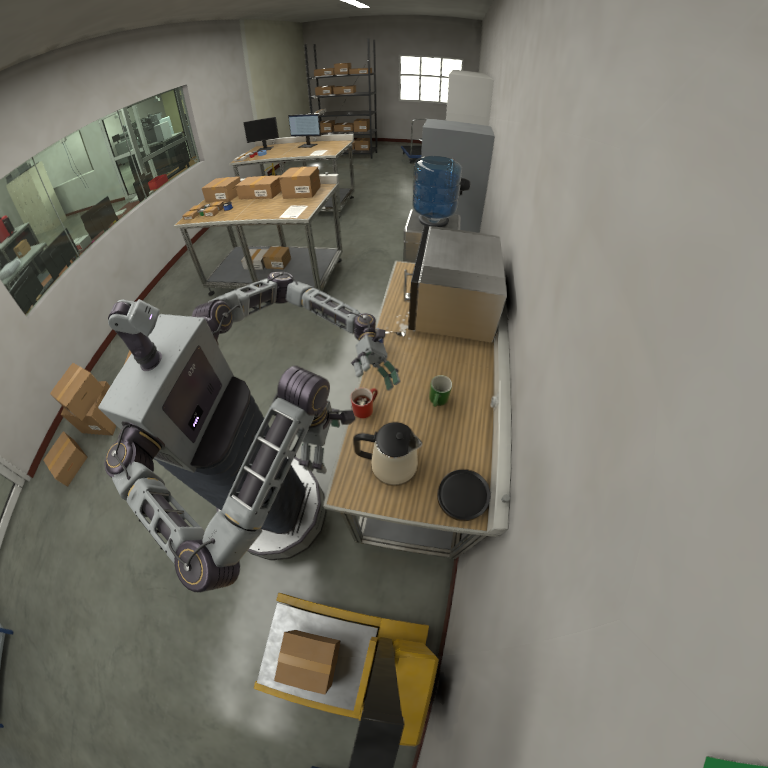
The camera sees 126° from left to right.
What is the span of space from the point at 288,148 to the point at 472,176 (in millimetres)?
2402

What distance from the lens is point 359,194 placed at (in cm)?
437.6

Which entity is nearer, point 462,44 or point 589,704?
point 589,704

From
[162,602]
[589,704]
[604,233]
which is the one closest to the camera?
[589,704]

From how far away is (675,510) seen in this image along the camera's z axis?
29.4 cm

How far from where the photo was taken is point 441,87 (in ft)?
16.678

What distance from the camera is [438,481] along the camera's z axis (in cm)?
114.9

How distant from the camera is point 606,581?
1.291 ft

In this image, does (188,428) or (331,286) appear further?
(331,286)

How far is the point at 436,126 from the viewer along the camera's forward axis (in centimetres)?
243.9

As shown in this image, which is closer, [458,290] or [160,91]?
[458,290]

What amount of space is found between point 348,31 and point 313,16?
0.936 meters

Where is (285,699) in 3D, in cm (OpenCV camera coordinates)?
(-49.7, 159.3, 119.8)

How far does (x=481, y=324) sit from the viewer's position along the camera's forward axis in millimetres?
1432

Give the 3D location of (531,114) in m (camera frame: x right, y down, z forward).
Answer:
(0.656, -1.198, 1.127)

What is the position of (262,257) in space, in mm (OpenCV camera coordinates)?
(-1144, -1191, 3000)

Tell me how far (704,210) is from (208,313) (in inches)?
44.45

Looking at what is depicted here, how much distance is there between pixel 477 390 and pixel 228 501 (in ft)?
3.484

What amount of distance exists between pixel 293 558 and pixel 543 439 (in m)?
1.536

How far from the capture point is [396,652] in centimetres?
102.7

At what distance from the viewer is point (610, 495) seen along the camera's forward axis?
45.8 centimetres

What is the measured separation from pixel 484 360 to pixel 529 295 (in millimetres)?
386

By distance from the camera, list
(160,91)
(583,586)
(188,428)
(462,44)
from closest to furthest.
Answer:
(583,586), (188,428), (160,91), (462,44)
